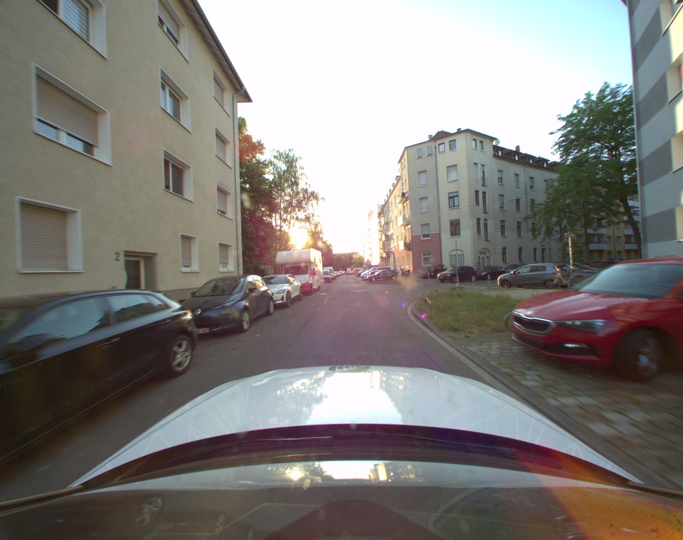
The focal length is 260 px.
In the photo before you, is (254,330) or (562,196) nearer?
(254,330)

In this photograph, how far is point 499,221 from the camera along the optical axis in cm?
3342

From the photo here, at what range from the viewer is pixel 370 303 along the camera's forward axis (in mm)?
11844

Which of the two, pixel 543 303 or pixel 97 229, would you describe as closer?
pixel 543 303

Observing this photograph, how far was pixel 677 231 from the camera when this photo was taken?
34.2 feet

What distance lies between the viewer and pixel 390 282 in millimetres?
28127

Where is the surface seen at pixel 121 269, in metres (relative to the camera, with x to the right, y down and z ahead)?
(-6.82, 0.04, 7.75)

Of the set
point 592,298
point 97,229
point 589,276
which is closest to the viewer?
point 592,298

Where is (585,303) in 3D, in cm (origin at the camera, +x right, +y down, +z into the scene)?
(342, 49, 365)

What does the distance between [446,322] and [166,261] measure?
396 inches

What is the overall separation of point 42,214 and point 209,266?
266 inches

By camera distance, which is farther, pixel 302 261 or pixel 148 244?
pixel 302 261

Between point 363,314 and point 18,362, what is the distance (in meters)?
7.63

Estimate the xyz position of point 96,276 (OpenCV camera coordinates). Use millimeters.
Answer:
(-6811, 220, 6957)

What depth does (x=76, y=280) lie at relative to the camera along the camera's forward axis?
21.2ft

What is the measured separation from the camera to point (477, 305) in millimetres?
8107

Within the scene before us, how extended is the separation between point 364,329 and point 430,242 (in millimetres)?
28891

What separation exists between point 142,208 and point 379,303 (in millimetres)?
9657

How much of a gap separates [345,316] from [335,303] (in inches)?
140

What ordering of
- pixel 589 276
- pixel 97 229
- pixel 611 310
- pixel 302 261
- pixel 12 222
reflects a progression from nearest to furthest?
pixel 611 310
pixel 589 276
pixel 12 222
pixel 97 229
pixel 302 261

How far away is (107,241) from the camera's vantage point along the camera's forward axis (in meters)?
7.35

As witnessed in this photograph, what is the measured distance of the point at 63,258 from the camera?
21.2ft

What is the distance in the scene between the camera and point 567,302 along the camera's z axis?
386 cm
